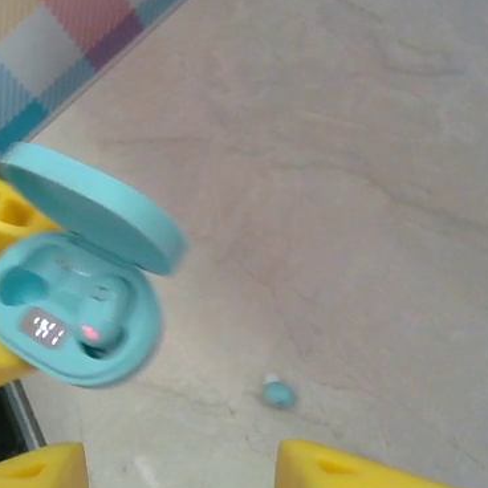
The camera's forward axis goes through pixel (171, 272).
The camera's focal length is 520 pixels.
Describe the earbud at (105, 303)'s position with the gripper's fingertips as the reference point: three values x, y, z in millimeters, camera axes x right, y down, z forward.
(-20, -26, 55)

Please report the offset of the edge-on lid from the fingertips as a signed x, y, z triple in millimeters along the camera axes x right, y down, z forward.
(-21, -52, 34)

